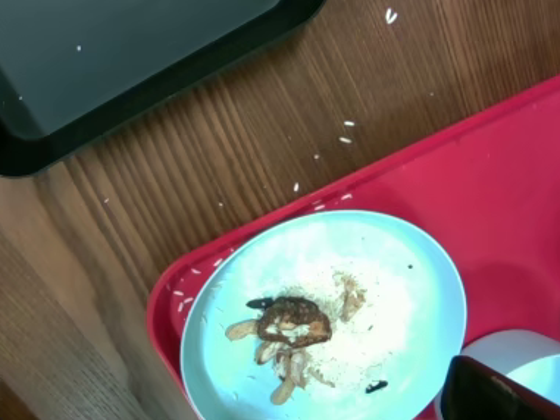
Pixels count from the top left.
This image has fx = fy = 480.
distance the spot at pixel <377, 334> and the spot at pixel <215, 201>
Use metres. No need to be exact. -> Approximately 0.14 metres.
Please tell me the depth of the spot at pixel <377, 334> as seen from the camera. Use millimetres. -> Approximately 325 millimetres.
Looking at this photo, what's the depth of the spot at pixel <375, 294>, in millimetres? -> Approximately 315 millimetres.
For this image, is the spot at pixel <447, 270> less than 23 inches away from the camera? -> Yes.
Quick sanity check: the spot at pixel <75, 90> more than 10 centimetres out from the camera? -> Yes.
